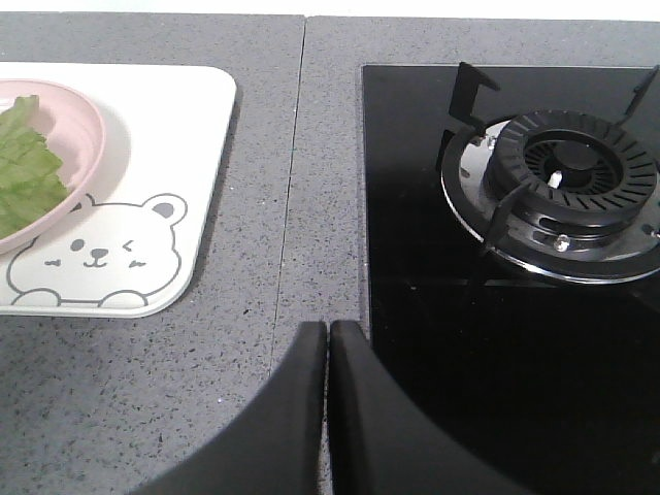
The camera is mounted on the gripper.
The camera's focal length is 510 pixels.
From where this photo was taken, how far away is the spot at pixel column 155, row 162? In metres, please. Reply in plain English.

Looking through the camera, the spot at pixel column 155, row 162 is about 0.418 m away.

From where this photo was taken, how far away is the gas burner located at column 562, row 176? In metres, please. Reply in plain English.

Looking through the camera, the gas burner located at column 562, row 176 is about 0.361 m away.

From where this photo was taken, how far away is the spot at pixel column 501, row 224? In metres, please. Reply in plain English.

Looking through the camera, the spot at pixel column 501, row 224 is about 0.323 m away.

